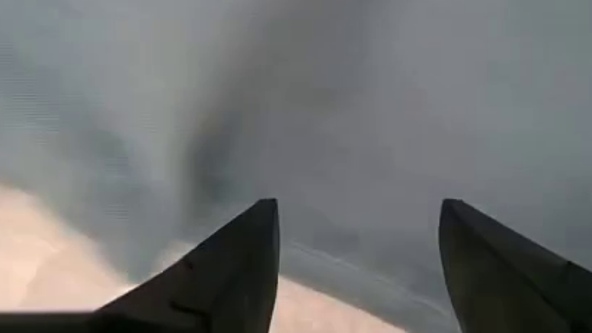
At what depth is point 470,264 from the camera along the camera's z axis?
88 mm

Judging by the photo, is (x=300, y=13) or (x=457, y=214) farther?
(x=300, y=13)

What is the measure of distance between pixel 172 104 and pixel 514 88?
4.81 inches

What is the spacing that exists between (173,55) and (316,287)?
0.108 m

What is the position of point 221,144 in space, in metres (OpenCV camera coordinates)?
(-0.027, -0.008, 0.173)

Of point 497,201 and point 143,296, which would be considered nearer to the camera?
point 143,296

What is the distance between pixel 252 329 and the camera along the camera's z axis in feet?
0.266

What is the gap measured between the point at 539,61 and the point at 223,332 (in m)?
0.145

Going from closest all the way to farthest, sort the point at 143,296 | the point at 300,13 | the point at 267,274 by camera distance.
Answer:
the point at 143,296 → the point at 267,274 → the point at 300,13

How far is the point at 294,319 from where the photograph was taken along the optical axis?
204 millimetres

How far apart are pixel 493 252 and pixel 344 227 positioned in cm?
10.9

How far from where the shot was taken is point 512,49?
156mm

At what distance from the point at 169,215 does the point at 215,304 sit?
0.128m

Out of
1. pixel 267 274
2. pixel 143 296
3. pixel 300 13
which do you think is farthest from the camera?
pixel 300 13

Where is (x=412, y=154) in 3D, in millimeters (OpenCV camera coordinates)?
(44, -4, 173)

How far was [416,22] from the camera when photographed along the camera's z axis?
0.154 metres

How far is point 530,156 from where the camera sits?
172 mm

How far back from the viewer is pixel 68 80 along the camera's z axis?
16.4 centimetres

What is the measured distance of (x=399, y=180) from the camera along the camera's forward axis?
6.98 inches

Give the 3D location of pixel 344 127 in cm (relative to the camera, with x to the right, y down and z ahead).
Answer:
(1.8, -1.4, 16.9)

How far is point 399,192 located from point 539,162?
0.176ft

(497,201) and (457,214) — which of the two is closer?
(457,214)

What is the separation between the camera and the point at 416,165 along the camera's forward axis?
6.87 inches
